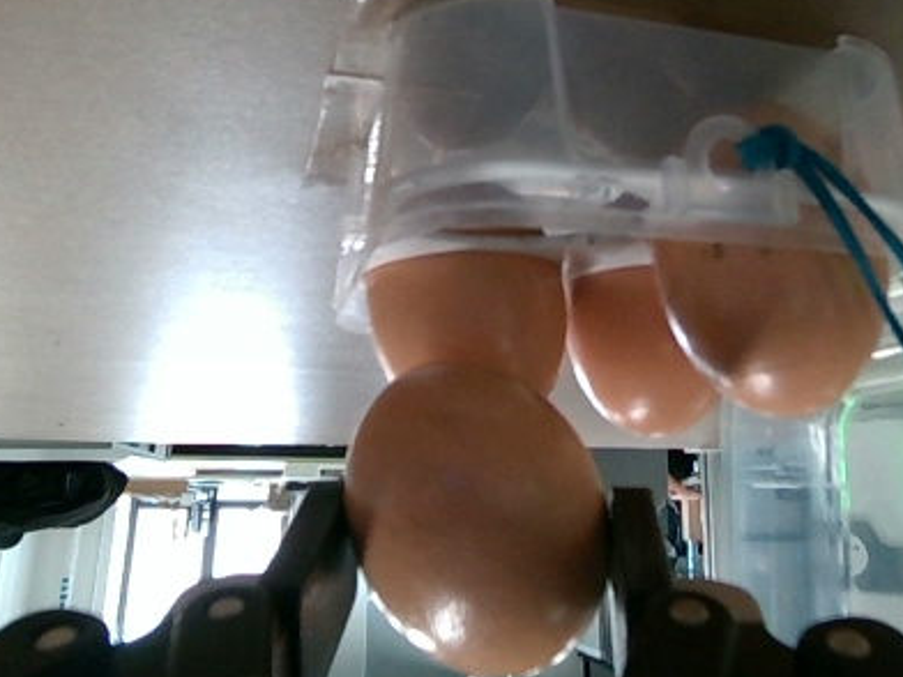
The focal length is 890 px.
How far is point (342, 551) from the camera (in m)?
0.147
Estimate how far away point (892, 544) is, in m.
0.174
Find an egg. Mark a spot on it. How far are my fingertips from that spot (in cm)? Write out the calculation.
Where the fingertips would meet: pixel (485, 533), depth ≈ 16.4 cm
Egg: pixel (475, 498), depth ≈ 14.4 cm
Ahead = object depth - fingertip depth = 14.4 - 16.4 = -2.0 cm
Right of the fingertips ≈ 0.0 cm
Down from the fingertips ≈ -1.3 cm
Distance = √(ahead² + right² + down²) = √((-2.0)² + 0.0² + (-1.3)²) = 2.4 cm
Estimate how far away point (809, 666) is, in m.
0.105
